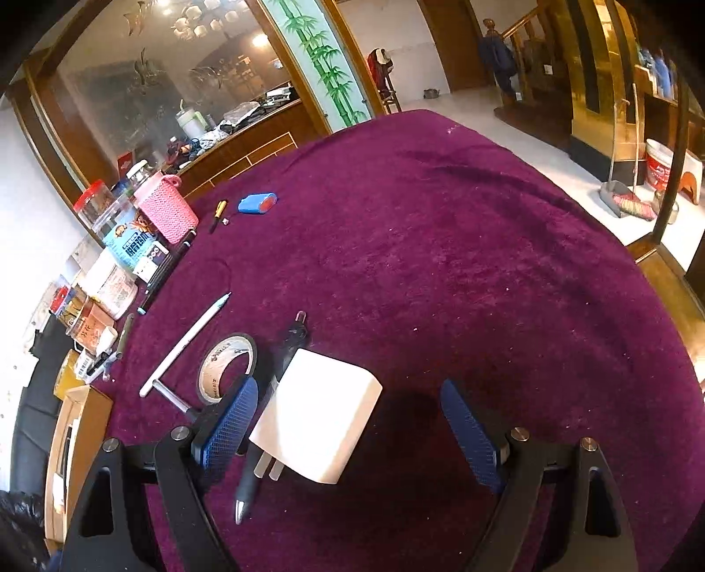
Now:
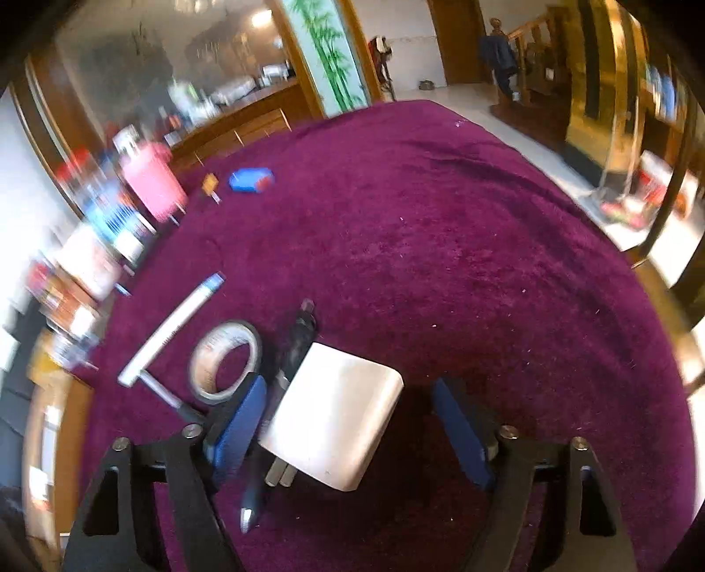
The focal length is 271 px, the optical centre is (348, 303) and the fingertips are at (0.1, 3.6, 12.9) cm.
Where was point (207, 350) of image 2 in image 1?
[213, 361]
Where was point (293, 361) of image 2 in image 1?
[284, 367]
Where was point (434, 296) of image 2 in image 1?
[418, 301]
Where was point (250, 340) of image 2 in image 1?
[249, 350]
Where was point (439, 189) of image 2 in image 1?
[430, 197]
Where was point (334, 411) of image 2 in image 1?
[318, 410]
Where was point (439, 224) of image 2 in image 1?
[428, 231]
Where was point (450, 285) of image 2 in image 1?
[434, 289]
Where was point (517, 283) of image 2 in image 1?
[501, 282]
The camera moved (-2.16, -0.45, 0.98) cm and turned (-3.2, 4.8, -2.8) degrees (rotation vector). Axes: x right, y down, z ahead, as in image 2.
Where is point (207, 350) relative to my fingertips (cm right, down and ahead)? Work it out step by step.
Same point in image 1: (213, 361)
Lens distortion: significant, but it mostly cancels in the depth
With the camera's turn undone = (213, 361) rotated by (3.2, -4.8, 2.8) degrees = (182, 340)
Disparity in x = 182 - 207 = -25 px
Pixels from centre = 182 - 348 = -166 px
Depth = (focal length * move right - pixels from centre * move ahead) / disparity = (271 * (-2.16) - (-166) * 0.98) / (-25) = (-585.36 - (-162.68)) / (-25) = -422.68 / (-25) = 16.9 cm
Right of the camera ≈ -9.8 cm
Down from the camera ≈ 3.3 cm
From the fingertips = (right, down, depth) - fingertips = (-9.8, 3.3, 16.9) - (0.1, 3.6, 12.9) = (-9.9, -0.3, 4.0) cm
Between the fingers? no
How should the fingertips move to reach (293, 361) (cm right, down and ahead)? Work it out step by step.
Same point in image 1: (284, 367)
Lens distortion: small
With the camera's turn undone = (284, 367) rotated by (3.2, -4.8, 2.8) degrees = (258, 349)
Disparity in x = 258 - 293 = -35 px
Pixels from centre = 258 - 348 = -90 px
Depth = (focal length * move right - pixels from centre * move ahead) / disparity = (271 * (-2.16) - (-90) * 0.98) / (-35) = (-585.36 - (-88.2)) / (-35) = -497.16 / (-35) = 14.2 cm
Right of the camera = (x - centre x) * depth / focal length = (293 - 348) * 14.2 / 271 = -2.9 cm
Down from the camera = (y - centre y) * depth / focal length = (361 - 303) * 14.2 / 271 = 3.0 cm
From the fingertips = (right, down, depth) - fingertips = (-2.9, 3.0, 14.2) - (0.1, 3.6, 12.9) = (-3.0, -0.6, 1.3) cm
Between the fingers? maybe
